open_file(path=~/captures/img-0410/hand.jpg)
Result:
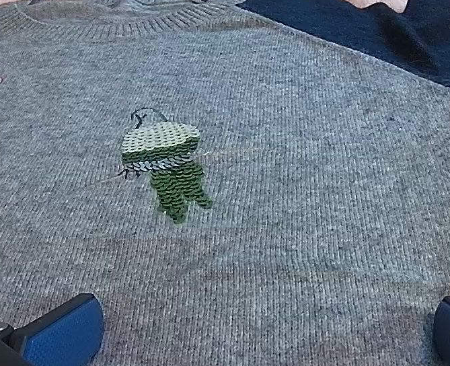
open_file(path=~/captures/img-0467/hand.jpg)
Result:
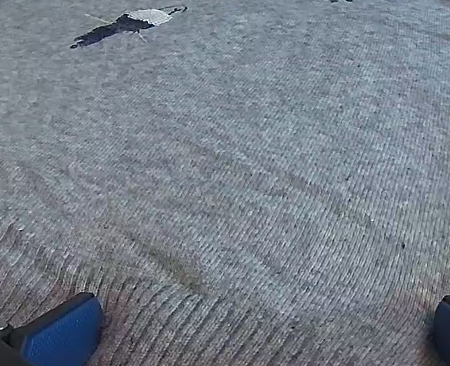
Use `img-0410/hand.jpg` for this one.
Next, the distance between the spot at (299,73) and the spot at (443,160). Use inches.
3.8 inches

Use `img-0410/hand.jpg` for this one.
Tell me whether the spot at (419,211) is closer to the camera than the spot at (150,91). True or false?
true

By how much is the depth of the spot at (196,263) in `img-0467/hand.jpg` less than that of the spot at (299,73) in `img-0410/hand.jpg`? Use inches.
4.1 inches

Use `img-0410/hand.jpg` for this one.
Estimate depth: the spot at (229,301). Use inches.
5.8 inches

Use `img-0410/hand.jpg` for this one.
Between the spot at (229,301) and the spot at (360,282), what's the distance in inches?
1.6 inches

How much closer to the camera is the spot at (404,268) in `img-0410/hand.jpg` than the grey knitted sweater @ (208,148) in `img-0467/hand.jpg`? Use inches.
1.9 inches

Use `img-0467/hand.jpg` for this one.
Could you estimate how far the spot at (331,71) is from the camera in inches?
9.7 inches

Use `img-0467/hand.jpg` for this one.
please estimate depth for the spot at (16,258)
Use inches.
6.3 inches

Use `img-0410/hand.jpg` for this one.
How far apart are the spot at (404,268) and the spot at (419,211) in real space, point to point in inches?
1.1 inches

